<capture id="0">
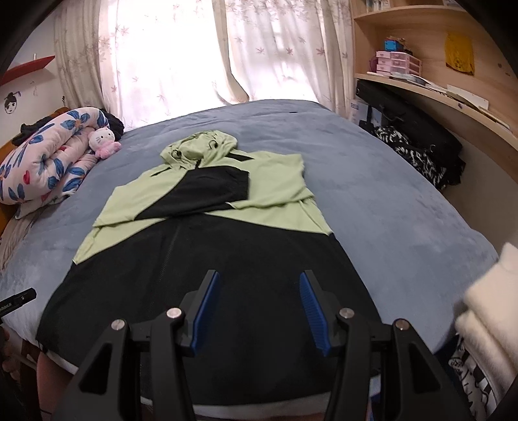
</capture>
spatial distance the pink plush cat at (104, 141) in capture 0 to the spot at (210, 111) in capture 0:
713 millimetres
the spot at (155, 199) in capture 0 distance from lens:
447 millimetres
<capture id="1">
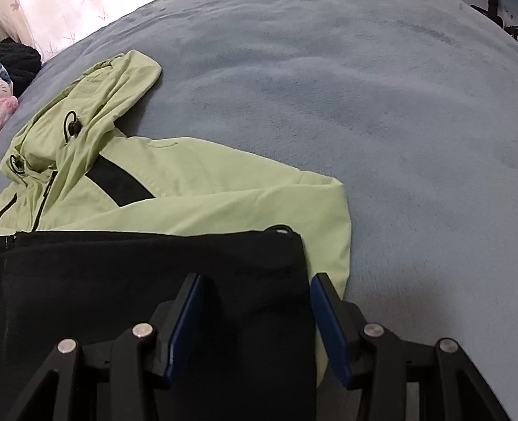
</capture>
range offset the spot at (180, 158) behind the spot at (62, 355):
144 millimetres
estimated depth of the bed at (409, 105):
177 millimetres
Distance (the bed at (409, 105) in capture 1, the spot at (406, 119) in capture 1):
18 millimetres
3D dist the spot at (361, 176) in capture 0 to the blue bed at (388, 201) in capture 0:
115 millimetres
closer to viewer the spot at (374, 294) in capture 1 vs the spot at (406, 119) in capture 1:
The spot at (374, 294) in capture 1
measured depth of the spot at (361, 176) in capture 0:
460 millimetres
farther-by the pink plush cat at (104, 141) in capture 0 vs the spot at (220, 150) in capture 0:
192 millimetres
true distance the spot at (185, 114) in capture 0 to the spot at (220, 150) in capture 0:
977 millimetres
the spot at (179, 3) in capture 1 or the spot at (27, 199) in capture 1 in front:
The spot at (27, 199) in capture 1
